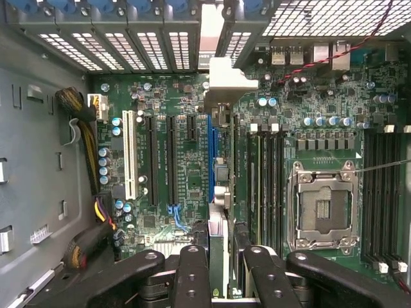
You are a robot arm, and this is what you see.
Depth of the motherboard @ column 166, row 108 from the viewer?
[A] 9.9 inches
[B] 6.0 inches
[A]
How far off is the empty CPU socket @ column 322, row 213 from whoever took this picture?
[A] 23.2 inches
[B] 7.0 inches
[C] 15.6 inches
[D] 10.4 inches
[D]
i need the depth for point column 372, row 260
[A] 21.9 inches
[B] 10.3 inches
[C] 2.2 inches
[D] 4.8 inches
[B]
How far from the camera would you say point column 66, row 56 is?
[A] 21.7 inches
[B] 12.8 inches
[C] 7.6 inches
[C]
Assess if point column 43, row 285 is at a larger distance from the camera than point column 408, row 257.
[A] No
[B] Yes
[A]
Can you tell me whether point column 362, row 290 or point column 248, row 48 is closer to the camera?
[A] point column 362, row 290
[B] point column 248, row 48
[A]
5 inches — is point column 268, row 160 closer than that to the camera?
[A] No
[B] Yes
[A]
